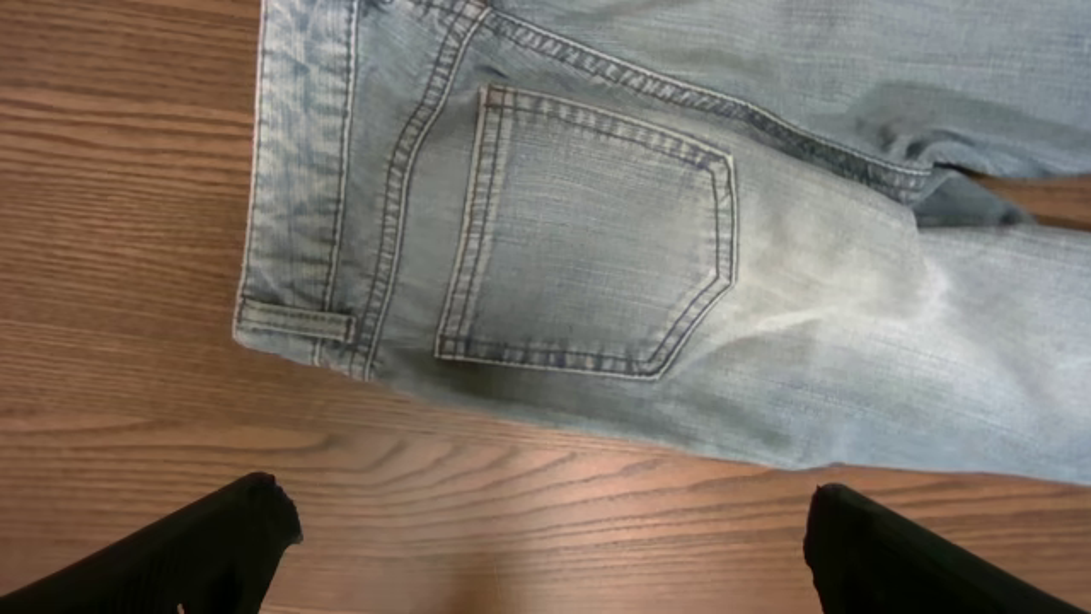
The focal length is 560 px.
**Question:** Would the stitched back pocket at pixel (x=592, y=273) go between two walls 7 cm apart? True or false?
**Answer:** False

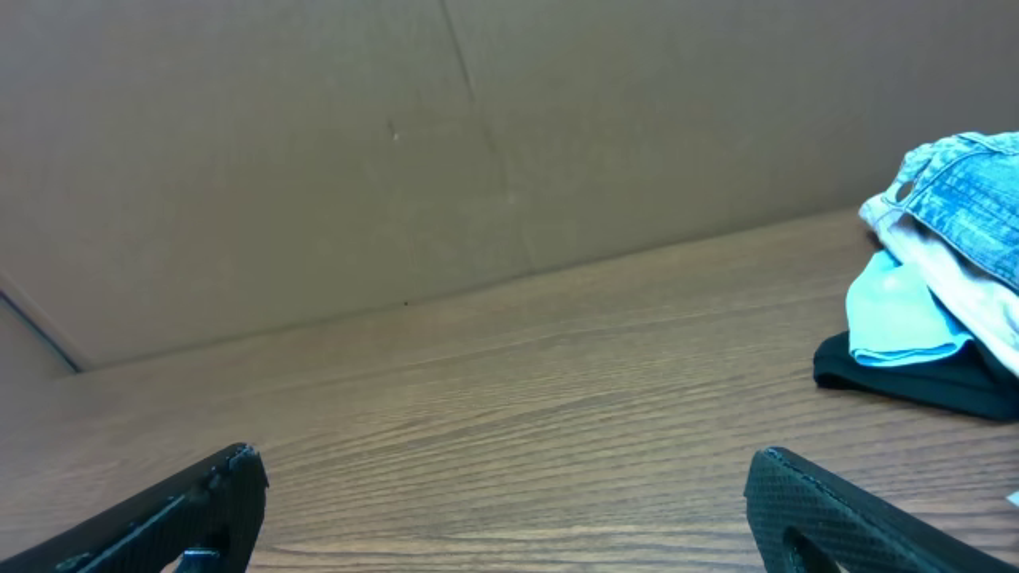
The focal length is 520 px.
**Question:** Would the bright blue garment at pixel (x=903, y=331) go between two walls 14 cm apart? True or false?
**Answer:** True

